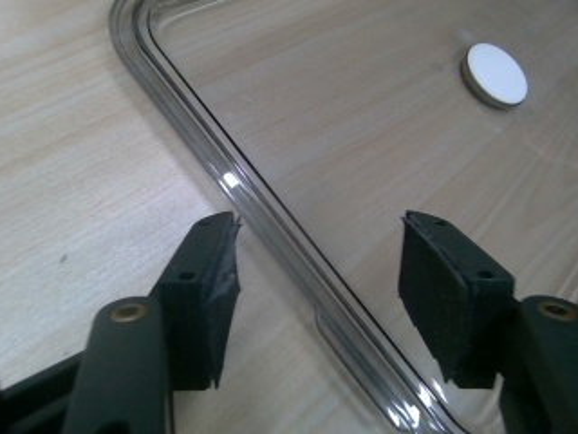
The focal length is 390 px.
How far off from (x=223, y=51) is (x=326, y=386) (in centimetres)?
12.4

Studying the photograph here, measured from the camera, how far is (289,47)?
0.16 m

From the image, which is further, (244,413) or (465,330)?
(244,413)

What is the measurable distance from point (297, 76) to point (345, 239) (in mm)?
69

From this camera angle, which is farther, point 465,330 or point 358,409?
point 358,409

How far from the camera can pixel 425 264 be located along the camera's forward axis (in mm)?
85

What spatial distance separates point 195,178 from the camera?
0.13 meters

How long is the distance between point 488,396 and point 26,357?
0.14 m

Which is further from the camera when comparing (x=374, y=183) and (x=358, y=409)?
(x=374, y=183)

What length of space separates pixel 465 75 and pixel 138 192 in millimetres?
168

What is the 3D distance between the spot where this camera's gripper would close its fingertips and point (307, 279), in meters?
0.02

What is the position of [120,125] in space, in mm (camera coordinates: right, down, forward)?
(-54, -29, 124)

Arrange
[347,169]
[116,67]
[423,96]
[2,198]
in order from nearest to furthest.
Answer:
[2,198]
[116,67]
[347,169]
[423,96]

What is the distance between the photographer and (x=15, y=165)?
10.9 centimetres

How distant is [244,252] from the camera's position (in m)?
0.12

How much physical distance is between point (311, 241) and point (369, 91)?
0.08 metres

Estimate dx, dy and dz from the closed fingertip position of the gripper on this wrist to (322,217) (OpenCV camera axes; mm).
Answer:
(4, -6, 27)

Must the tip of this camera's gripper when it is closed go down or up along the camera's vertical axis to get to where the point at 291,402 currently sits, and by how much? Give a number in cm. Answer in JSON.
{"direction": "down", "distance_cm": 4.8}

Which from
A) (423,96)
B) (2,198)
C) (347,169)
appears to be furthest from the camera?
(423,96)

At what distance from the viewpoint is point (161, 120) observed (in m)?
0.13

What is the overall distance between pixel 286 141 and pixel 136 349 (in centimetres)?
10.3

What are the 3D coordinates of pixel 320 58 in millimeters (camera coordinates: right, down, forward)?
(13, -67, 165)

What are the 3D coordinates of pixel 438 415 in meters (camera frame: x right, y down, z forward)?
(0.049, 0.066, 0.130)

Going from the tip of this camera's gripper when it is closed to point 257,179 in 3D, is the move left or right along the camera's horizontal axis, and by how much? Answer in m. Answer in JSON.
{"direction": "left", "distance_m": 0.019}

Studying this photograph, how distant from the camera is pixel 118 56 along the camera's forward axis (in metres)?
0.13

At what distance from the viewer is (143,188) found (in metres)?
0.12

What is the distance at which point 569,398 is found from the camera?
49mm
